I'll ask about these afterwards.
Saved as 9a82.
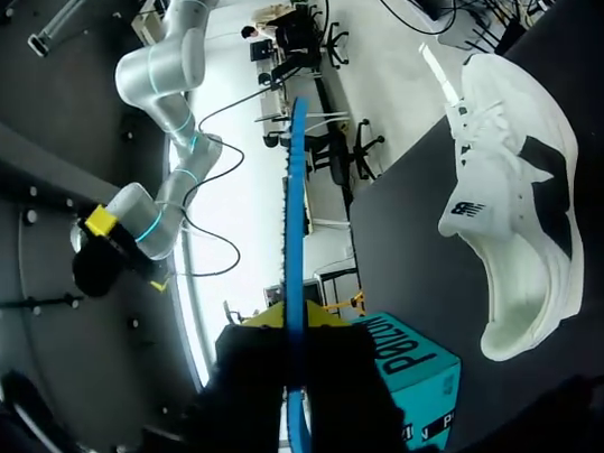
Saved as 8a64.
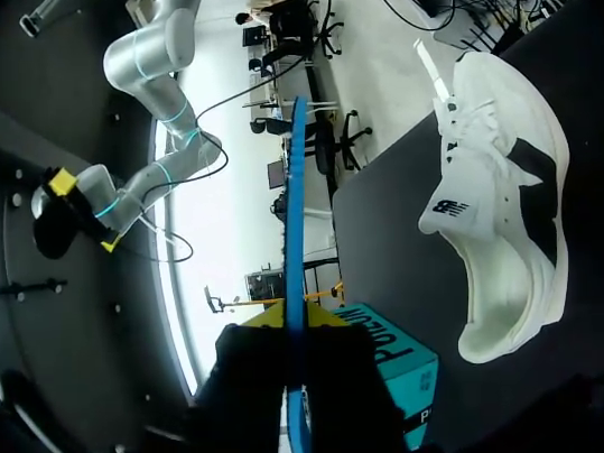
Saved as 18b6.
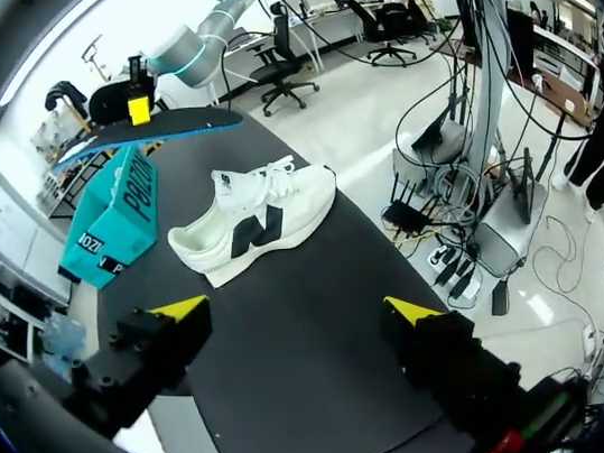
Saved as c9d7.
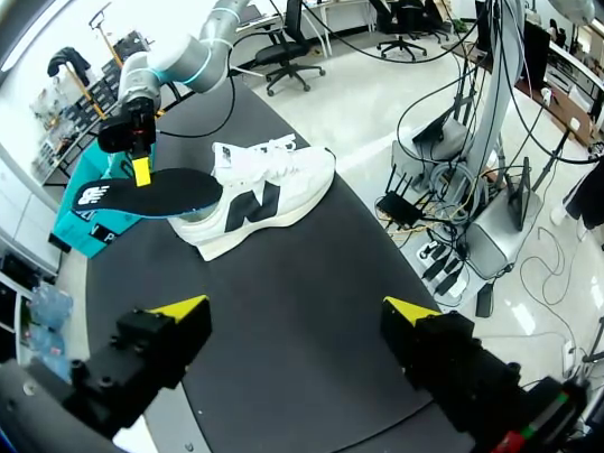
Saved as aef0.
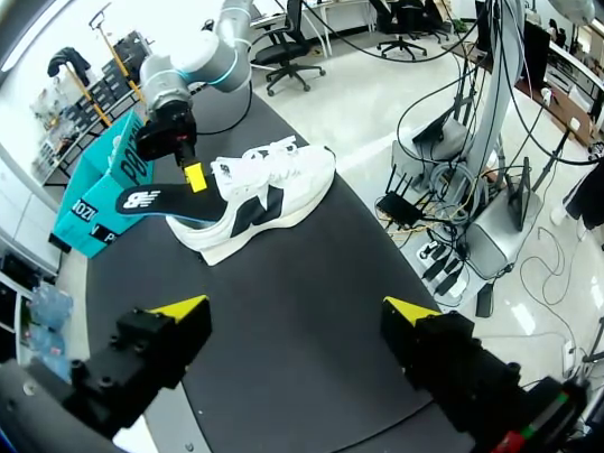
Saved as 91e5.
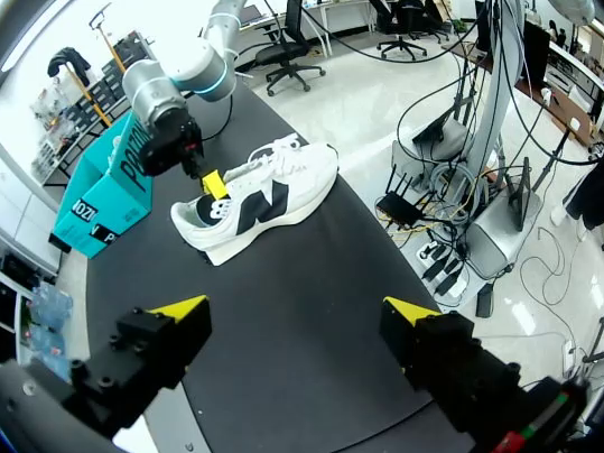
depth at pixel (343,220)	37 centimeters
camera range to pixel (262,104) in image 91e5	63 centimeters
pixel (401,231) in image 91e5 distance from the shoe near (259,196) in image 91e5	84 centimeters
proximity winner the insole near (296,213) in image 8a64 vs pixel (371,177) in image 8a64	the insole near (296,213) in image 8a64
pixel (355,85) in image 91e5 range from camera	197 centimeters
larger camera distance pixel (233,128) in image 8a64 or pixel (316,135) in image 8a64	pixel (233,128) in image 8a64
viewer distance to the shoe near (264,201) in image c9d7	35 centimeters
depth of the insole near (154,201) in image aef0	30 centimeters
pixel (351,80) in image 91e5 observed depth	203 centimeters
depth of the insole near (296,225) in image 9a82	10 centimeters
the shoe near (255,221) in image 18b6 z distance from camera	34 centimeters
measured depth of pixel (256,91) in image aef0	233 centimeters
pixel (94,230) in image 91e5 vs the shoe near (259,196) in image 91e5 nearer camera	the shoe near (259,196) in image 91e5
